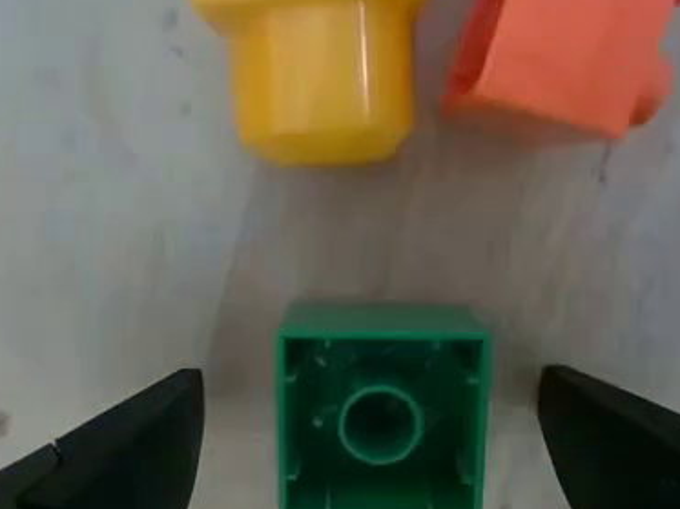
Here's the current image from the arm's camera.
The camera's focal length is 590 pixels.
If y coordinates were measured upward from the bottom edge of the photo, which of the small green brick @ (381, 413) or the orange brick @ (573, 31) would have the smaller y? the small green brick
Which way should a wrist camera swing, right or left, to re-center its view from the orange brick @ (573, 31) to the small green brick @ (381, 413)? left
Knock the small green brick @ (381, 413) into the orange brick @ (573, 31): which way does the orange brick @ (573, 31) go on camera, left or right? right
